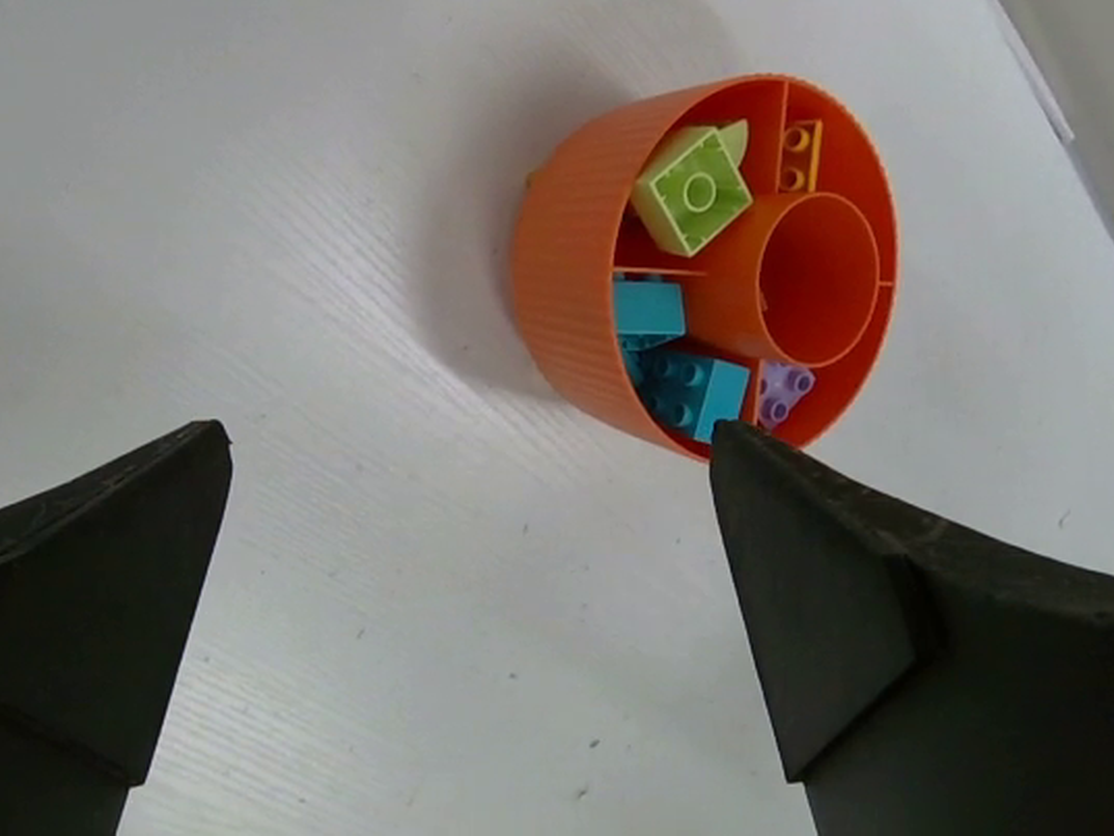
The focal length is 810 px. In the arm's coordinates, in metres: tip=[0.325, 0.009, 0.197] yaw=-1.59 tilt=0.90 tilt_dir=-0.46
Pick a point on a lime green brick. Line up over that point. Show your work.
Lime green brick: at (689, 191)
Where the gripper would land: (252, 347)
Error right in the image ≈ 0.133 m
Error up in the image ≈ 0.058 m
Image right, in the arm's axes = (cos(yaw), sin(yaw)) = (cos(-1.59), sin(-1.59)) = (-0.019, -1.000)
Image up, in the arm's axes = (-sin(yaw), cos(yaw)) = (1.000, -0.019)
Move = error right × image right + error up × image up = 0.133 × (-0.019, -1.000) + 0.058 × (1.000, -0.019) = (0.055, -0.134) m
Target = tip + move = (0.325, 0.009) + (0.055, -0.134) = (0.380, -0.125) m
Distance to move = √(0.055² + (-0.134)²) = 0.145 m
Lined up already (within 0.02 m)? 0.145 ≥ 0.02, so no
